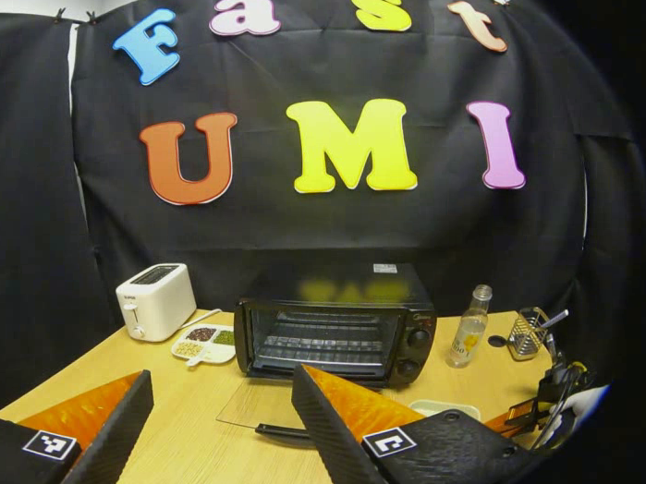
the white toaster near (156, 300) / the point at (225, 233) distance: 0.312 meters
the point at (397, 109) / the black electric oven near (334, 340) distance: 0.695 meters
the divided snack tray near (204, 343) / the point at (188, 115) distance: 0.723 meters
the point at (266, 455) / the point at (113, 316) distance: 0.824 meters
the point at (456, 216) / the point at (335, 357) distance: 0.544 meters
lens-to-white toaster near (156, 300) distance: 0.571 meters
